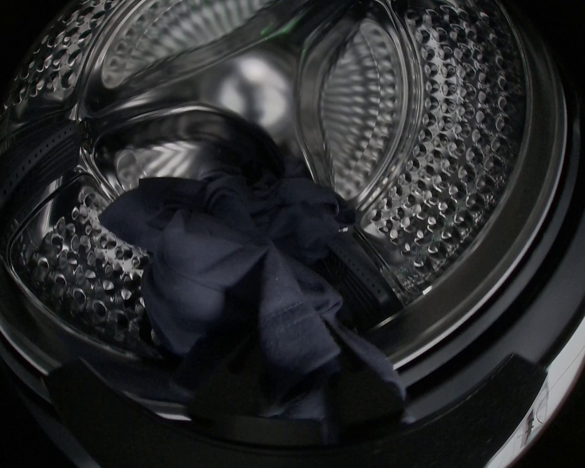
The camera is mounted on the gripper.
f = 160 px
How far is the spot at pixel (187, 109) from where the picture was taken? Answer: 11.2 cm.
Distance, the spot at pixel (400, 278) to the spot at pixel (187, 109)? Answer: 32.2 cm.
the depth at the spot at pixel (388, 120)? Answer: 23.0 cm.
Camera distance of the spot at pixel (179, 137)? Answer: 13.9 cm.
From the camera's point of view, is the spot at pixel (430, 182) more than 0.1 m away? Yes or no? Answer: Yes.
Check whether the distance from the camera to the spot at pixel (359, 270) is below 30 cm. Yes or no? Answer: Yes.
